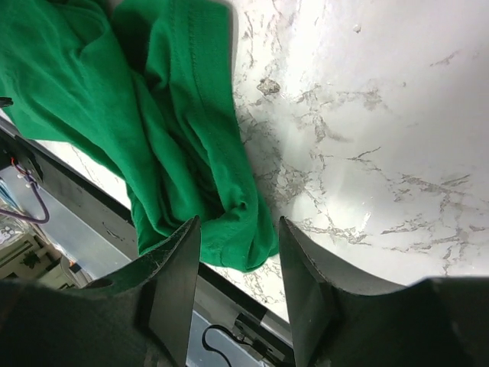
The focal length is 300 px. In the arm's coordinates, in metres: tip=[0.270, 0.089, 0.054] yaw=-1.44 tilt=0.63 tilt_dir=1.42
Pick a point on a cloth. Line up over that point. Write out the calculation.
Cloth: at (131, 87)
Going straight down, the gripper lands at: (284, 176)
Offset right in the picture: about -0.075 m
Offset up in the picture: about 0.050 m
Picture right, in the arm's axes = (cos(yaw), sin(yaw)) = (cos(-1.44), sin(-1.44)) = (0.130, -0.991)
Picture up, in the arm's axes = (-sin(yaw), cos(yaw)) = (0.991, 0.130)
Move = offset right * picture right + offset up * picture up = -0.075 * (0.130, -0.991) + 0.050 * (0.991, 0.130) = (0.040, 0.081) m
Target = tip + move = (0.270, 0.089) + (0.040, 0.081) = (0.310, 0.170) m
Length of the move = sqrt(0.040^2 + 0.081^2) = 0.090 m
Lined up before the move (within 0.02 m)? 0.090 >= 0.02, so no
